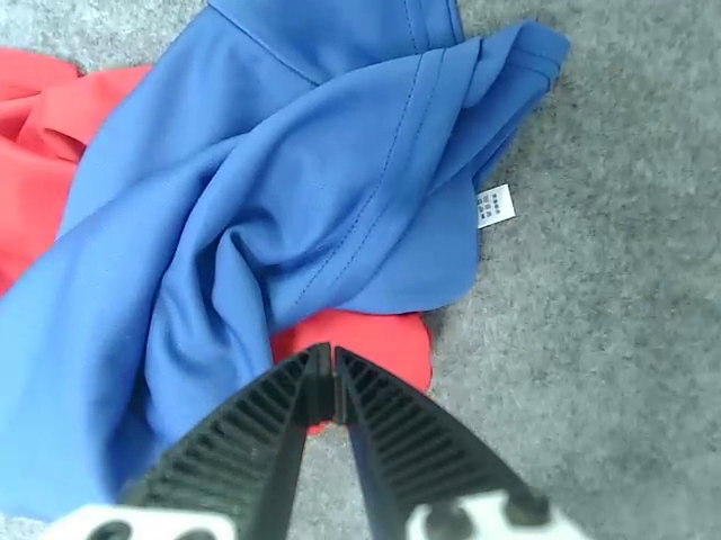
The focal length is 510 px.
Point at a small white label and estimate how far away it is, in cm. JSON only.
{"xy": [495, 205], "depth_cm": 20.5}
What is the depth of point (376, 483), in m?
0.085
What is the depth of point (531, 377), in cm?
24.2
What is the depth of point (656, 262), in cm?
22.8
